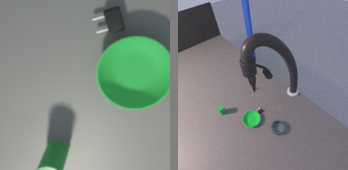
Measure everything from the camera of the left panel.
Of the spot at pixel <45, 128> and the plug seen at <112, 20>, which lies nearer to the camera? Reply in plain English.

Looks like the plug seen at <112, 20>.

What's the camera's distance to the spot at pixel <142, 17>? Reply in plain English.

341 millimetres.

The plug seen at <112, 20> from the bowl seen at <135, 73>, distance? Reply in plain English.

roughly 94 millimetres

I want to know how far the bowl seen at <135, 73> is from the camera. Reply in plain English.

That's 374 millimetres.

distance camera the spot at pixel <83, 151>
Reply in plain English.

465 millimetres from the camera.

